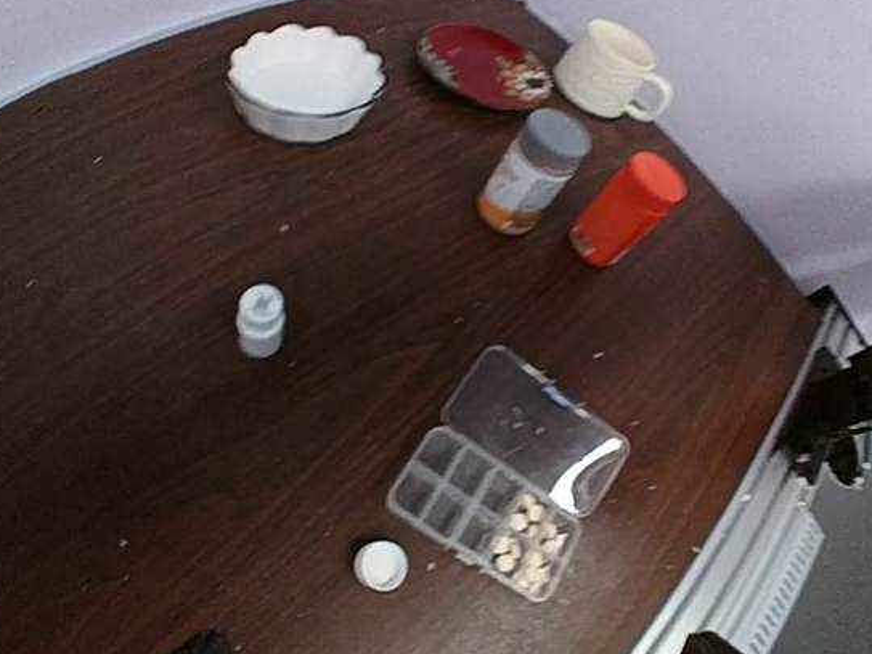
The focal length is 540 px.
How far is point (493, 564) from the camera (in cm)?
34.5
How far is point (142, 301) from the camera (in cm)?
33.0
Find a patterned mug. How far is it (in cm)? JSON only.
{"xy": [601, 73], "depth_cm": 52.2}
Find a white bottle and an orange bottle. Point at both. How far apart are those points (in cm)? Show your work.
White bottle: pixel (262, 302), depth ≈ 30.7 cm
Orange bottle: pixel (647, 188), depth ≈ 38.3 cm
Gap across the image ≈ 28.5 cm
Depth gap = 38.3 - 30.7 = 7.6 cm
Total distance = sqrt(gap across the image^2 + depth gap^2) = sqrt(28.5^2 + 7.6^2) = 29.5 cm
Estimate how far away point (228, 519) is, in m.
0.30
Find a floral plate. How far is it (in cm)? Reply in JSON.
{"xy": [472, 60], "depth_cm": 53.1}
